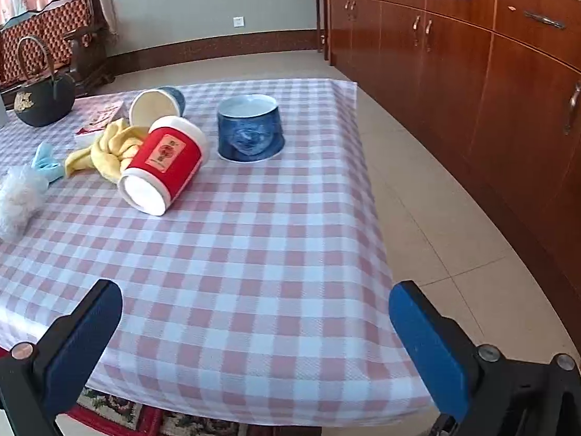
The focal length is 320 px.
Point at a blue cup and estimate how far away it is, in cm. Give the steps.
Location: (249, 118)
Edges: (218, 129), (281, 127)
Size in pixels = sqrt((281 - 218)**2 + (129 - 127)**2) = 63 px
Real size ~ 7.0 cm
Distance = focal length * real size / size in pixels = 320 * 7.0 / 63 = 35.6 cm
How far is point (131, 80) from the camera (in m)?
2.359
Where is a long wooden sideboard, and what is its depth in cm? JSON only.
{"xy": [489, 66], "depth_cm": 71.9}
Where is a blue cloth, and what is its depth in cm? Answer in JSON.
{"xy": [43, 163], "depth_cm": 36.6}
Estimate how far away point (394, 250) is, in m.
0.809
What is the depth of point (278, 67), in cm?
222.4
